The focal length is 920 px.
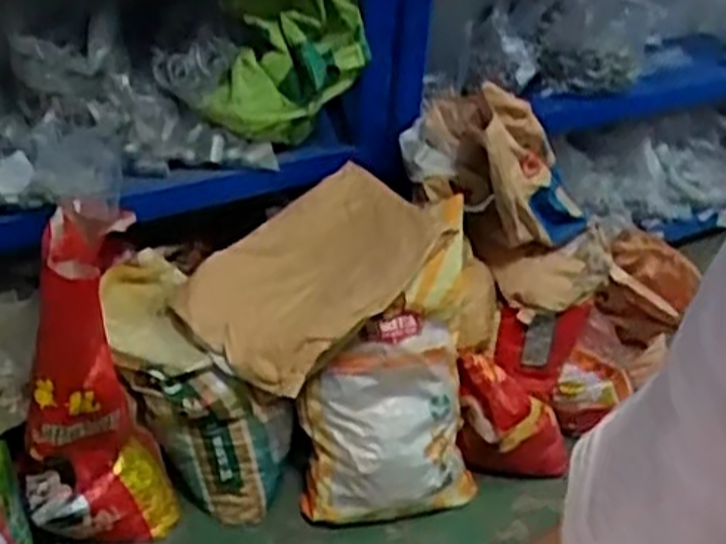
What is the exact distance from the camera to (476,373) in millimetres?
1900

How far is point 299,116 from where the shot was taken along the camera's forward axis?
2.046 metres

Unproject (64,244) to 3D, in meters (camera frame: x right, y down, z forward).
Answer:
(-0.604, -0.055, 1.840)

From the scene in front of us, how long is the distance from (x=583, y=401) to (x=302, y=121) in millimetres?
903

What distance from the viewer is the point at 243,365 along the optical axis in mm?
1746

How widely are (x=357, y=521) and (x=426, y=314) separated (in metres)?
0.453

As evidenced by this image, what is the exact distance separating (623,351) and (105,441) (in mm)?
1238

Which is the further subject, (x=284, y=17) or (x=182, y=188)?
(x=182, y=188)

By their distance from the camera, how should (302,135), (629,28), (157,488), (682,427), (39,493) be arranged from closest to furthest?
(682,427) < (39,493) < (157,488) < (302,135) < (629,28)

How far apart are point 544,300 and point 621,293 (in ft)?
1.060

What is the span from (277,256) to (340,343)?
284 millimetres

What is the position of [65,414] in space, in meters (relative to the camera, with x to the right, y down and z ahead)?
(-0.495, 0.238, 1.515)

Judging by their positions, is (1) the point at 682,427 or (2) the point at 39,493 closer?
(1) the point at 682,427

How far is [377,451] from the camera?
1.828m

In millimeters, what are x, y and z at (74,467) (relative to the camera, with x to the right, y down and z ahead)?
(-542, 369, 1712)

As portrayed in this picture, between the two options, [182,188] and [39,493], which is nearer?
[39,493]

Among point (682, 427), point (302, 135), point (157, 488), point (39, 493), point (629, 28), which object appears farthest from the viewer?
point (629, 28)

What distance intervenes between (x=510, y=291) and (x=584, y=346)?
29.5 cm

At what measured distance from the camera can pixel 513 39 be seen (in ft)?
8.062

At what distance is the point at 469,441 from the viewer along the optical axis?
1959 millimetres

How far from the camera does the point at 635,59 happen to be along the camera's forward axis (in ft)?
8.485

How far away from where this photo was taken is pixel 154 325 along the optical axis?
5.751 ft

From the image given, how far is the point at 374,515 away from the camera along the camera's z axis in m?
1.843
